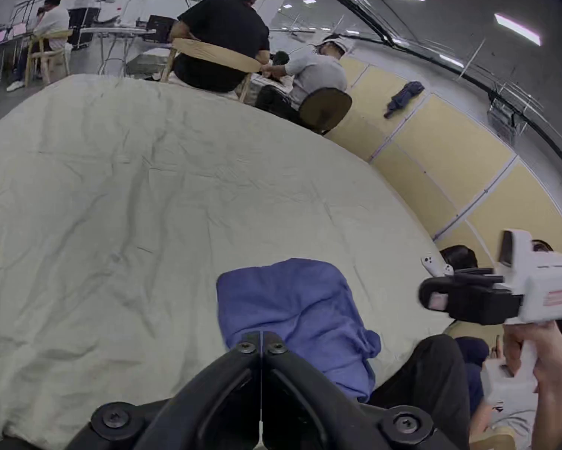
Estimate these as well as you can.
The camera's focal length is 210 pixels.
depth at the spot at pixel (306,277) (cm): 28
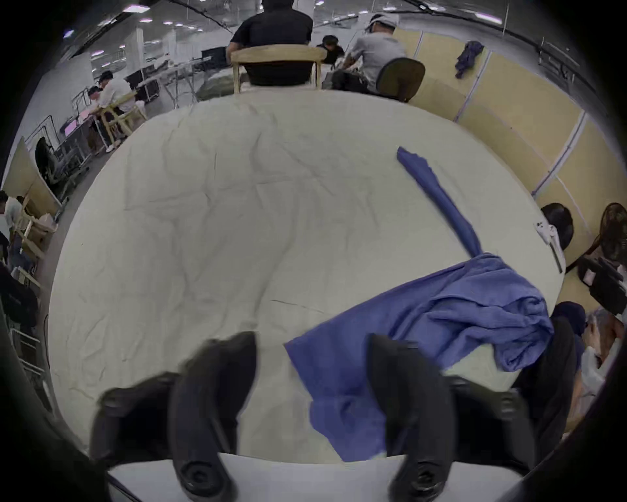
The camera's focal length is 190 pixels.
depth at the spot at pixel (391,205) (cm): 27
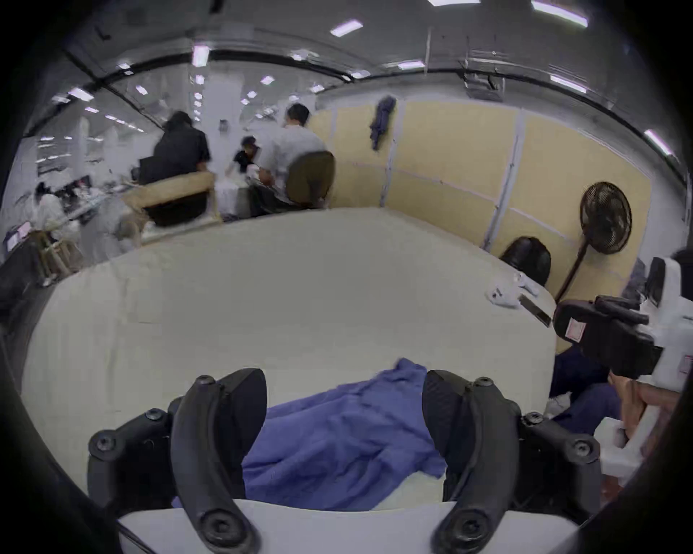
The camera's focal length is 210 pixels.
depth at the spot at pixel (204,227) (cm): 93
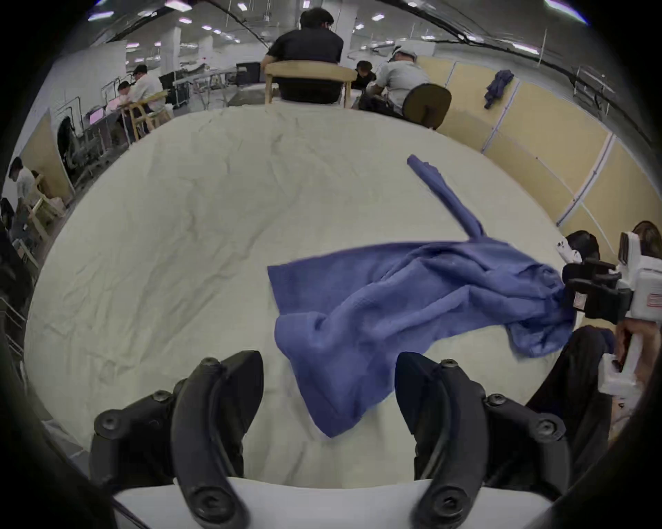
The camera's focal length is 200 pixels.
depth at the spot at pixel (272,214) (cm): 23
